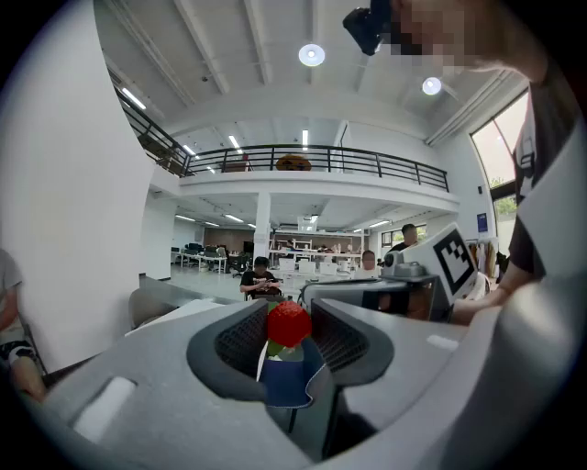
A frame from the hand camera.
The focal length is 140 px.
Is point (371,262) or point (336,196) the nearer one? point (371,262)
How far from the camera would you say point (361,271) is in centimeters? 184cm
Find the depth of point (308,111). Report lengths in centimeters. 317cm
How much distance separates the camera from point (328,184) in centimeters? 277cm
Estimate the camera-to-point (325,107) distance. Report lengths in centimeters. 303cm
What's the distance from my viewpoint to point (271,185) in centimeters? 282cm
